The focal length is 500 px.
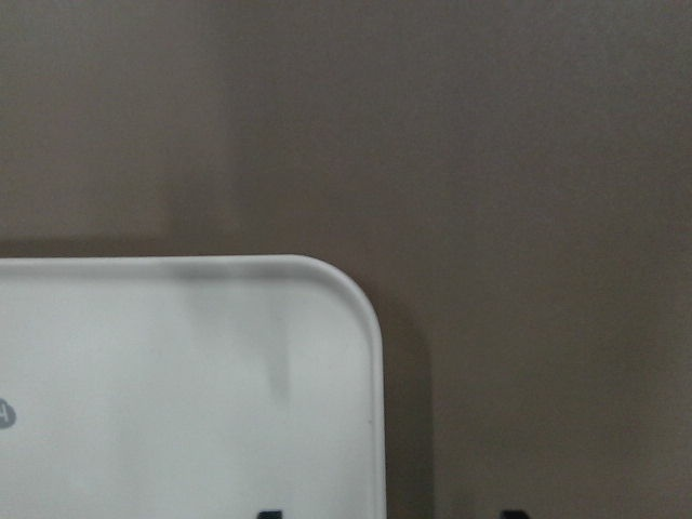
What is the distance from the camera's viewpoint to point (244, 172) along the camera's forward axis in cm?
20.9

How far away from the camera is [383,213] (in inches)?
7.66

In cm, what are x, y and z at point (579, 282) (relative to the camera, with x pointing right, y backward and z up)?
(8.2, -17.8, -0.9)

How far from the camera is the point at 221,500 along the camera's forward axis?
0.209m

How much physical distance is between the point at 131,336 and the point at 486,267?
5.99 inches

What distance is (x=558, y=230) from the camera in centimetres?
17.8

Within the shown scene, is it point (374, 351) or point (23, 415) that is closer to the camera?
point (374, 351)

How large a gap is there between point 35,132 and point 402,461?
0.734 ft

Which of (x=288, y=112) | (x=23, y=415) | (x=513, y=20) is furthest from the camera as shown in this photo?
(x=23, y=415)

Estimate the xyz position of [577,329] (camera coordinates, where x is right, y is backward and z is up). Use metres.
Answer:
(0.083, -0.180, -0.026)

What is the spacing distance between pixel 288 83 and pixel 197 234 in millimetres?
74

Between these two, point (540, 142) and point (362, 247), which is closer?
point (540, 142)

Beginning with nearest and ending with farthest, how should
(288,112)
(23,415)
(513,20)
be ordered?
(513,20)
(288,112)
(23,415)

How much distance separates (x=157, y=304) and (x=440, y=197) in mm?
127

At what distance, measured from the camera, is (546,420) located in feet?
0.609

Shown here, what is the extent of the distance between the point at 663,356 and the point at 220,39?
20.7 cm

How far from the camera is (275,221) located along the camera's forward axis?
207 mm

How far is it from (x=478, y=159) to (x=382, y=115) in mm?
40

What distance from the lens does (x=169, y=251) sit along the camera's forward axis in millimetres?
221

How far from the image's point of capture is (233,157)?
21.0cm

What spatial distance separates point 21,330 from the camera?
22.9 cm

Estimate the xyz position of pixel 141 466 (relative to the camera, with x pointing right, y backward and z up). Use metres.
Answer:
(-0.090, -0.217, -0.091)

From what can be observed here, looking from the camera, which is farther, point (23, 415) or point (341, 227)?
point (23, 415)
